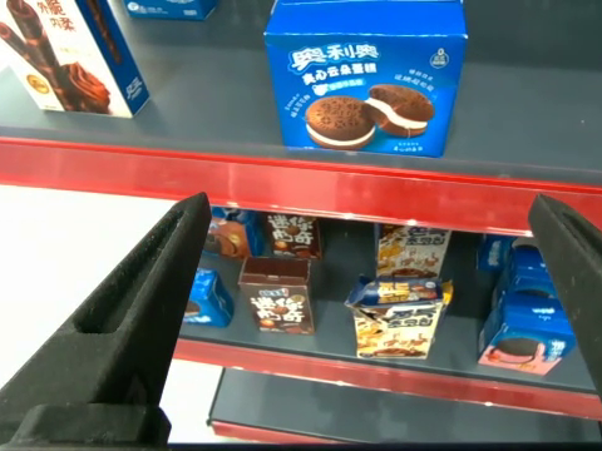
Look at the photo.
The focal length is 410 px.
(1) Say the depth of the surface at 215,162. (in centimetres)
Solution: ~28.4 centimetres.
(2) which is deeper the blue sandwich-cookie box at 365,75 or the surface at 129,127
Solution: The surface at 129,127.
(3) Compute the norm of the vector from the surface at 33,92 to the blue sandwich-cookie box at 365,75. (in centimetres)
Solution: ~26.9 centimetres.
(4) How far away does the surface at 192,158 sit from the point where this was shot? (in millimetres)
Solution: ~288 millimetres.
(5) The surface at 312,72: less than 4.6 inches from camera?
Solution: No.
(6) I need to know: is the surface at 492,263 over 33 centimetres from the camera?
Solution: Yes.
